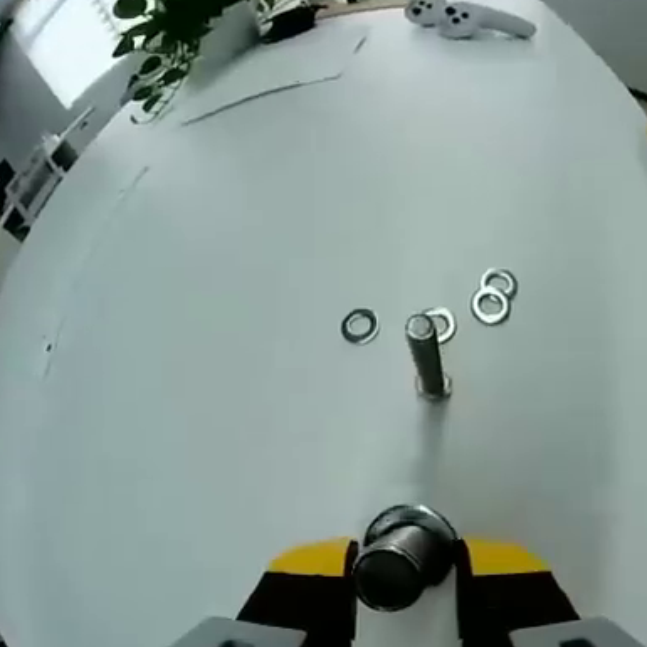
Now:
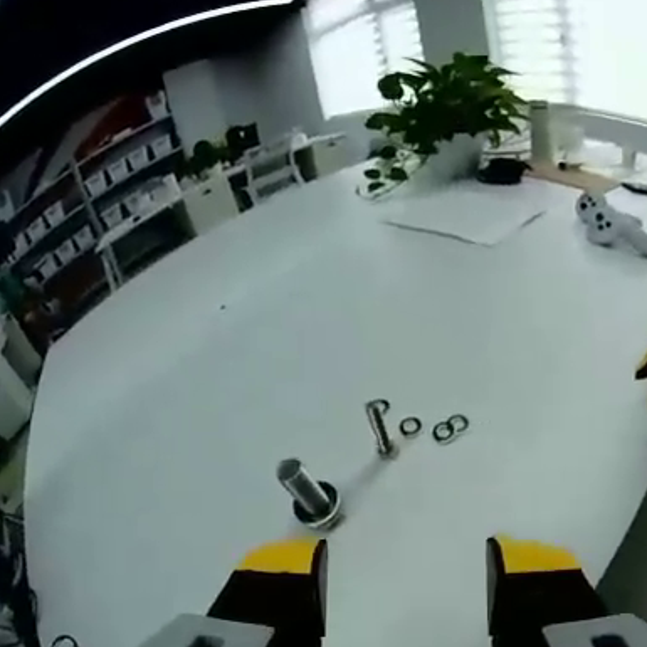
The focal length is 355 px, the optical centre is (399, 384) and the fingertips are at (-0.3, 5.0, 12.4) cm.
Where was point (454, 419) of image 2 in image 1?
[492, 283]
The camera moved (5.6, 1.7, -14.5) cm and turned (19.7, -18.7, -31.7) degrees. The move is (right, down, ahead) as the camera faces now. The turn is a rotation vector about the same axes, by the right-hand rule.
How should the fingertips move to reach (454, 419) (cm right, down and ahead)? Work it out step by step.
Match in image 1: (492, 283)
Lens distortion: small
Without the rotation = (492, 283) rotated by (-19.7, 18.7, 31.7) degrees = (638, 505)
Disparity in x = 638 − 454 = 184 px
Pixels from centre = 638 − 399 = 239 px
Depth = (focal length × move right − pixels from centre × move ahead) ÷ disparity = (355 × 5.6 − 239 × (-14.5)) ÷ 184 = (1988 − (-3465.5)) ÷ 184 = 5453.5 ÷ 184 = 29.6 cm
Right of the camera = (x − centre x) × depth ÷ focal length = (454 − 399) × 29.6 ÷ 355 = 4.6 cm
Down from the camera = (y − centre y) × depth ÷ focal length = (419 − 384) × 29.6 ÷ 355 = 2.9 cm
Offset = (right, down, depth) − fingertips = (4.6, 2.9, 29.6) − (-0.3, 5.0, 12.4) = (4.9, -2.1, 17.2) cm
Would closing now pinch that exact spot? no
